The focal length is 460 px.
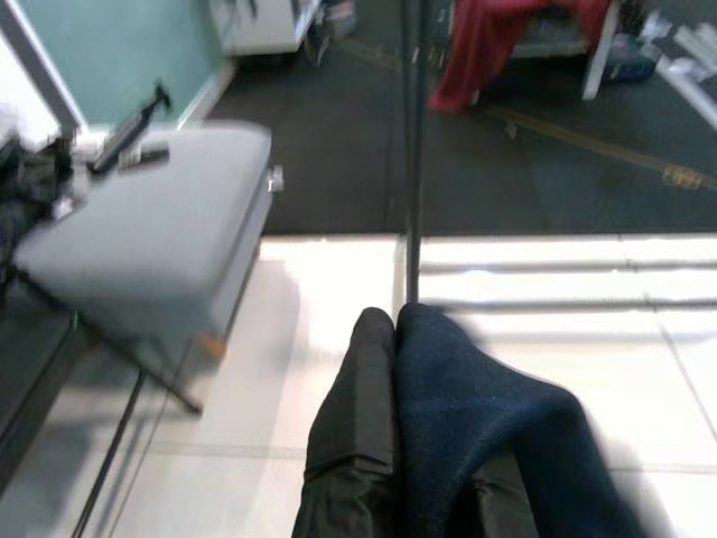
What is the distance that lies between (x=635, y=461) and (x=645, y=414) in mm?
102

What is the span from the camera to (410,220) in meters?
0.781

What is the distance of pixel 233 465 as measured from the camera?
34.09 inches

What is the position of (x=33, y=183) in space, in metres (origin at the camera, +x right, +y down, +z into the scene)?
(-0.616, -0.160, 0.854)

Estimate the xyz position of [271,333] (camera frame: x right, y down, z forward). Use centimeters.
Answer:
(-20.7, 15.3, 106.5)

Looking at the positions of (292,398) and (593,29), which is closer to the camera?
(292,398)

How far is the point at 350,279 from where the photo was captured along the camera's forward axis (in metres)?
1.157

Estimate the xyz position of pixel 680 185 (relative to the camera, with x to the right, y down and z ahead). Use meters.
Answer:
(0.922, -0.237, 1.292)

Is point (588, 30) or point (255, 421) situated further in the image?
point (588, 30)

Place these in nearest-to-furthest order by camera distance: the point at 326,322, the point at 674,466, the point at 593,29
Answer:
the point at 674,466
the point at 326,322
the point at 593,29

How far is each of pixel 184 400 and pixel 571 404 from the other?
0.950m

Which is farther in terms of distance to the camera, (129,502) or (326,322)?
(326,322)

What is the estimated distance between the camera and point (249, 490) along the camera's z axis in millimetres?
834

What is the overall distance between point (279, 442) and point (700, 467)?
30.48 inches

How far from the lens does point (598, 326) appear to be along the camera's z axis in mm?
1015

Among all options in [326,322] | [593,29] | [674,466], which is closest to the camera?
[674,466]

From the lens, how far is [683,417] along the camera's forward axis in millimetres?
869

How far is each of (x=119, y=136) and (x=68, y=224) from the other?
0.881 feet

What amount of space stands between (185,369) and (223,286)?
0.270 meters

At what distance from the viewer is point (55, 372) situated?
0.628m

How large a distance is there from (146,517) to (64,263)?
477 millimetres

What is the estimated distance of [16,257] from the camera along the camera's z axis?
80.4 centimetres

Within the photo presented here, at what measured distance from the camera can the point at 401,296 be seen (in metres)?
1.104
